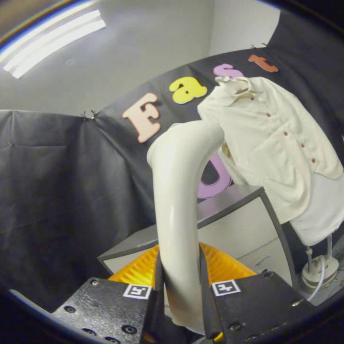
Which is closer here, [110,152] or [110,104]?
[110,152]

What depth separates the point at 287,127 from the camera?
424 millimetres

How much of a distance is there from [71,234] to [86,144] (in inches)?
23.09

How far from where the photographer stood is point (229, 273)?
77mm

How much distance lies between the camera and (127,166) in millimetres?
869

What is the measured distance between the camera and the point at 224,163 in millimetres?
533

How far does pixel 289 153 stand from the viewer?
1.341 ft

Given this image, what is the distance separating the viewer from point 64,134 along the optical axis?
2.347 feet

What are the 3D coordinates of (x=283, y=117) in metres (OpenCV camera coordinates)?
(0.404, -0.239, 0.435)

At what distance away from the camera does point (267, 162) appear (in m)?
0.425

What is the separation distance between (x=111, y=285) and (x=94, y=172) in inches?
30.71

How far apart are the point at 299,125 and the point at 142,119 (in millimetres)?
849

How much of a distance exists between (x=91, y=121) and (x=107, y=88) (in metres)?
0.826

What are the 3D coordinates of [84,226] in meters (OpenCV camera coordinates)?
(-0.366, 0.255, 0.545)

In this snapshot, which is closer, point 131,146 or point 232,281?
point 232,281

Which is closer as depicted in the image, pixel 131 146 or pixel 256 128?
pixel 256 128

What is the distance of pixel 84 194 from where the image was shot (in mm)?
631
